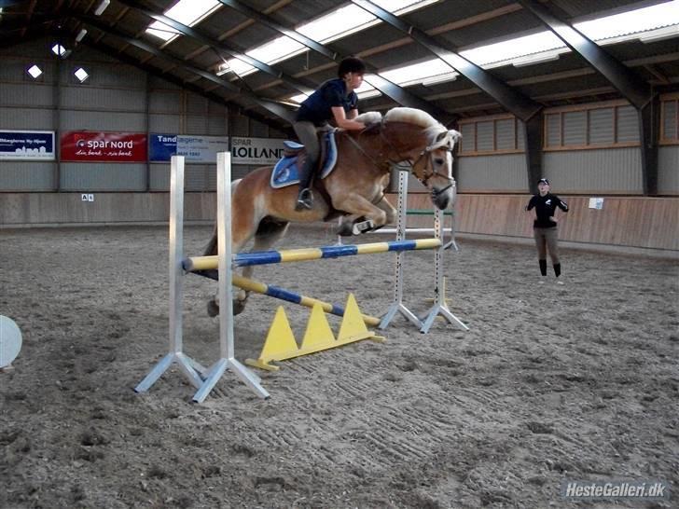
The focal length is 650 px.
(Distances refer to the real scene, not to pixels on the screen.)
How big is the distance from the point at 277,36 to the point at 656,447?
16.3 meters

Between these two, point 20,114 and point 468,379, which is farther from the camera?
point 20,114

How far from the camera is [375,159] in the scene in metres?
5.07

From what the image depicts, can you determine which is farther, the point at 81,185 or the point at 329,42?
the point at 81,185

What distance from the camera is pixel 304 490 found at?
278cm

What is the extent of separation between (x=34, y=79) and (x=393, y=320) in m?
21.4

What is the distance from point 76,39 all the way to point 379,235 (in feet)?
43.8

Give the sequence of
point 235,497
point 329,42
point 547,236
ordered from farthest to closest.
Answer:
point 329,42, point 547,236, point 235,497

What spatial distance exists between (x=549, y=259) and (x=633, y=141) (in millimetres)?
5214

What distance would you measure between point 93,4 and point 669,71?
15.9 metres

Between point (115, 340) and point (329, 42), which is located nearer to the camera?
point (115, 340)

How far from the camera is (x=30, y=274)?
9.85m

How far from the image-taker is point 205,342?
5.66 m

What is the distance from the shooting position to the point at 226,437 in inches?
135

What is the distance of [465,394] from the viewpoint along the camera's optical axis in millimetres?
4156

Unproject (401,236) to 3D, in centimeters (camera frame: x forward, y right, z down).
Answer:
(604, 58, -17)

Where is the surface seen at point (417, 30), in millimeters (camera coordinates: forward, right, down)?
(15031, 1799, -5182)

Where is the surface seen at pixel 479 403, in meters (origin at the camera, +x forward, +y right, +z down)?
(3.98, 0.86, 0.91)

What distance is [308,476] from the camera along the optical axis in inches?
115

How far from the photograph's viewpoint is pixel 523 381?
4441 mm

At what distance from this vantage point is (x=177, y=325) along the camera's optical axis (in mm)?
4402

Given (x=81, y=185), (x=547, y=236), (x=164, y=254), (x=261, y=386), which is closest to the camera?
(x=261, y=386)

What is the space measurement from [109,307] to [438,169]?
14.1 ft
